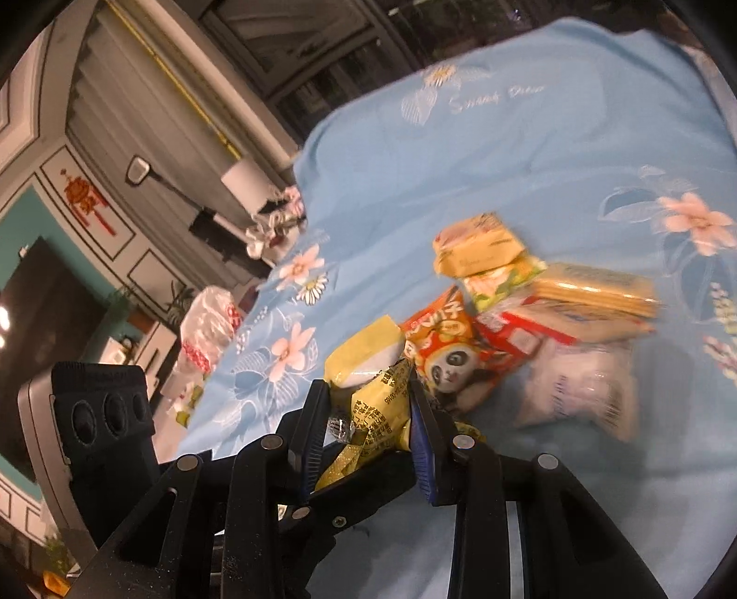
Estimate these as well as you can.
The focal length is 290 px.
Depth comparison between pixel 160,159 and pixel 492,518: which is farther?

pixel 160,159

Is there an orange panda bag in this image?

yes

